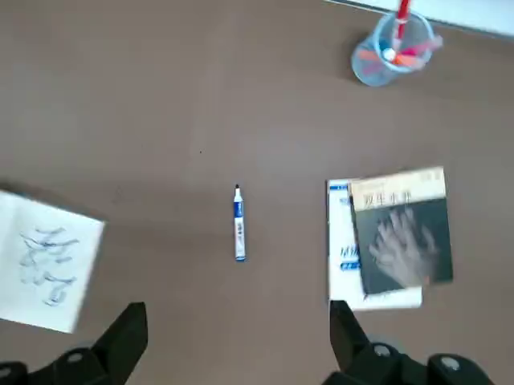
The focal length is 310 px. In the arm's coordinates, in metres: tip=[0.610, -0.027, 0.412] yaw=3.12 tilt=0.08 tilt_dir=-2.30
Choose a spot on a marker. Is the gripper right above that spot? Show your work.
Marker: pixel (238, 200)
Spot straight below the gripper: (242, 213)
Offset right in the image ≈ -0.007 m
Offset up in the image ≈ 0.023 m
Image right, in the arm's axes = (cos(yaw), sin(yaw)) = (cos(3.12), sin(3.12)) = (-1.000, 0.022)
Image up, in the arm's axes = (-sin(yaw), cos(yaw)) = (-0.022, -1.000)
Move = offset right * image right + offset up * image up = -0.007 * (-1.000, 0.022) + 0.023 * (-0.022, -1.000) = (0.006, -0.023) m
New position = tip + move = (0.610, -0.027) + (0.006, -0.023) = (0.616, -0.050) m
Length of the move = sqrt(0.006^2 + (-0.023)^2) = 0.024 m
Lined up (within 0.02 m)? 0.024 >= 0.02, so no
